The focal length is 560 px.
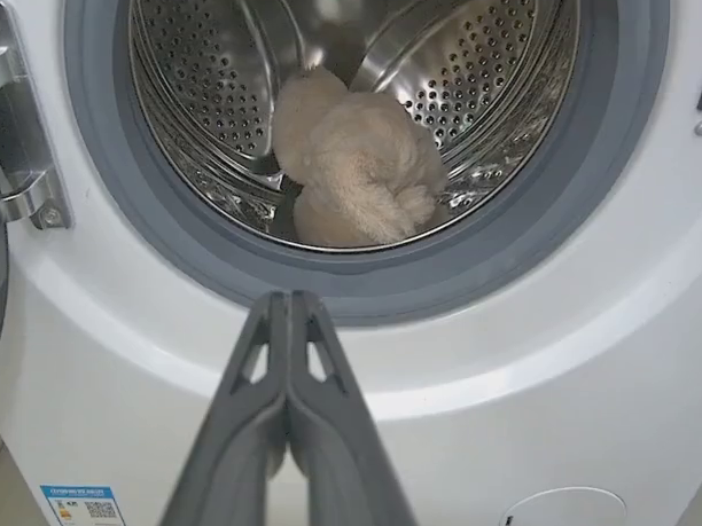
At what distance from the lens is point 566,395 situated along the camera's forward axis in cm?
43.5

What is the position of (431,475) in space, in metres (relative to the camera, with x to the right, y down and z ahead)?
(0.067, 0.183, 0.486)

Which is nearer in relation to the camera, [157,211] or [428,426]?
[157,211]

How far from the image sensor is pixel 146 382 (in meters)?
0.416

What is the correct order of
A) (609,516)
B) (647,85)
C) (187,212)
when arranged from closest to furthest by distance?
(647,85) < (187,212) < (609,516)

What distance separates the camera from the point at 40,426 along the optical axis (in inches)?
17.41

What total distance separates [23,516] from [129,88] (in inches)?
21.28

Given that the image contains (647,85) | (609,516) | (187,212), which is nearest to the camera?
(647,85)

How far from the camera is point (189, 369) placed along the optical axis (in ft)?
1.404

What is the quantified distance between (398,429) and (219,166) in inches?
10.52

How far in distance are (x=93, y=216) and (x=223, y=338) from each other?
13.1 cm

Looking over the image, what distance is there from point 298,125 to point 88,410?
0.316m

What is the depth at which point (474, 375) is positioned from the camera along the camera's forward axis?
17.45 inches

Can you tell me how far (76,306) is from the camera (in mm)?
385

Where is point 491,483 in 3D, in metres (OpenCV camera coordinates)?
(0.120, 0.192, 0.495)

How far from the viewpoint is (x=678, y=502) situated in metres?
0.522

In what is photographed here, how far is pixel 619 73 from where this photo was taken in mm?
327

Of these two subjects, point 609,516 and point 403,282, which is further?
point 609,516

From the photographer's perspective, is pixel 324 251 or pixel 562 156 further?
pixel 324 251

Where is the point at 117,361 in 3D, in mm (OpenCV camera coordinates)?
(-176, 74, 404)

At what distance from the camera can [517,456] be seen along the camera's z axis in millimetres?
476

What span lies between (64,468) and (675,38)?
55.1cm
